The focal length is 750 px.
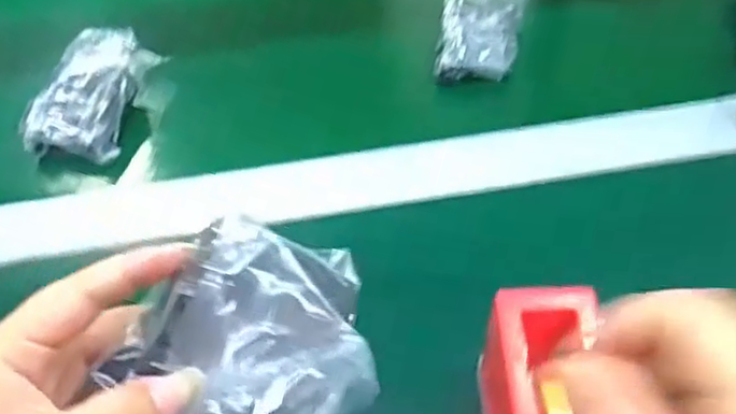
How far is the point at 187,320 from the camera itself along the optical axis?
0.267 meters

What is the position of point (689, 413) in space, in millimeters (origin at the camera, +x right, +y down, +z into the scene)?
(83, 53, 194)

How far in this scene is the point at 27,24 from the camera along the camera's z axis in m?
0.756

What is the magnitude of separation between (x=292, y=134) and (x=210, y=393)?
40.9 cm

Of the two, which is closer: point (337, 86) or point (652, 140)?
point (652, 140)

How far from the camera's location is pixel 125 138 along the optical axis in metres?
0.575

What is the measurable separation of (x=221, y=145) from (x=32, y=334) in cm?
41.0

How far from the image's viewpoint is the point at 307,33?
64.2 centimetres

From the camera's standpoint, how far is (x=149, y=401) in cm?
25.0

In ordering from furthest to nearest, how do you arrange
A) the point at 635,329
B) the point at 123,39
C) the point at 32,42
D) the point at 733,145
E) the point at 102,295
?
the point at 32,42 > the point at 123,39 > the point at 733,145 > the point at 102,295 > the point at 635,329

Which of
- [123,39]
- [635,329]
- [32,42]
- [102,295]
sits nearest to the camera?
[635,329]

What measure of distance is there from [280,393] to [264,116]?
41.4 centimetres

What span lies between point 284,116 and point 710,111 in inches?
13.33

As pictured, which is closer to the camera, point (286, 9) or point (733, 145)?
point (733, 145)

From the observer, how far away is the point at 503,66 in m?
0.569

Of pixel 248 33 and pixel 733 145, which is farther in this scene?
pixel 248 33

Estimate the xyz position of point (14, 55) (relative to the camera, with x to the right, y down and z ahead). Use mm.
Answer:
(-353, -152, 752)

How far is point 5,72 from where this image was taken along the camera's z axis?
0.751 m

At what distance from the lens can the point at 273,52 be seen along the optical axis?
0.642 meters

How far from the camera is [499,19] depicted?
603mm

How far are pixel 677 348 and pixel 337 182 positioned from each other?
13.42 inches

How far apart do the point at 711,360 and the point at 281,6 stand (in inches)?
20.31

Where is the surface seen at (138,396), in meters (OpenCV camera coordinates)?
(-0.076, 0.062, 0.249)
